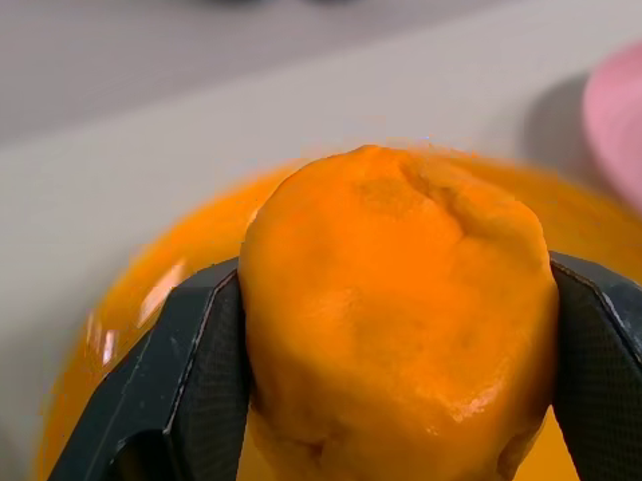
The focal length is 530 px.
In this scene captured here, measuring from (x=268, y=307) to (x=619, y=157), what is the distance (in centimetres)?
20.3

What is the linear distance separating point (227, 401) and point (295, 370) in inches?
0.46

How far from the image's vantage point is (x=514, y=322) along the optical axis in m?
0.079

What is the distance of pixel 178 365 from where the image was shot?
67mm

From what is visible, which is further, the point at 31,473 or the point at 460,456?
the point at 31,473

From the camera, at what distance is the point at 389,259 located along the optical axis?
86 mm

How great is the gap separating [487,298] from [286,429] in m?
0.038

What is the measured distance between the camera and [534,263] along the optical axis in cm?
8.5

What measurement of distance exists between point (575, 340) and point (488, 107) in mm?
206

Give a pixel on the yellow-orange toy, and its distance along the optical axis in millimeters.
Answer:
[397,330], 77 millimeters

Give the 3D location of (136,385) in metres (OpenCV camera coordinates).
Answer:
(-0.023, 0.018, 0.066)

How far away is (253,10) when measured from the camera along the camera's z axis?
343 mm

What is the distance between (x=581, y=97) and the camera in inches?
10.51

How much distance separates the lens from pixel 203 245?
0.180 metres

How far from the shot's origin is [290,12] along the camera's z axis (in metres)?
0.340

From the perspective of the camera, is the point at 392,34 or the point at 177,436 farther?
the point at 392,34

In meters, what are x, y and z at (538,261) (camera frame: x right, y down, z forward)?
(0.036, 0.004, 0.086)
